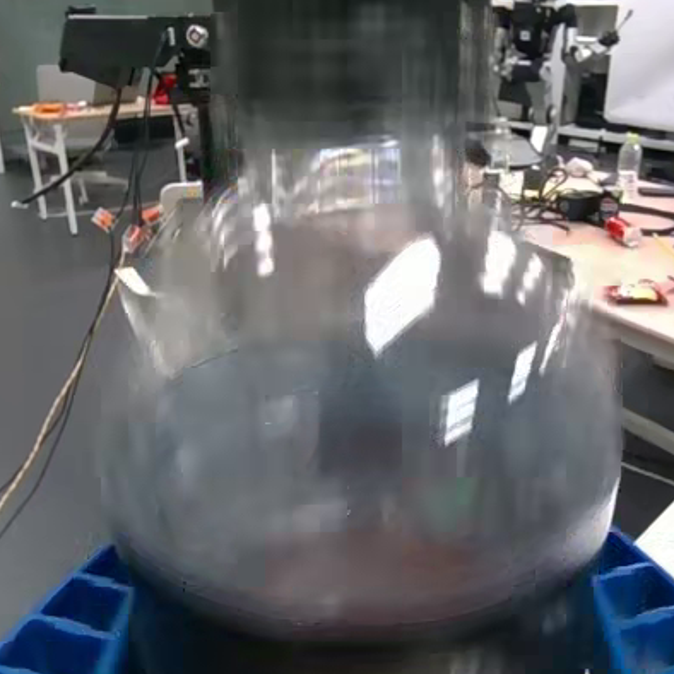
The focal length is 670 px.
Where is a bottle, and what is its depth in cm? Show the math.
Location: (630, 159)
Edge pixels: (626, 193), (632, 132)
Size in pixels = sqrt((632 - 626)**2 + (193 - 132)**2) = 61 px
Actual size ~ 18.8 cm
Distance from the camera = focal length * actual size / size in pixels = 670 * 18.8 / 61 = 206.5 cm
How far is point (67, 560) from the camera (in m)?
1.76
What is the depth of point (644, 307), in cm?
133.9
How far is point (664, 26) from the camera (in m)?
5.47
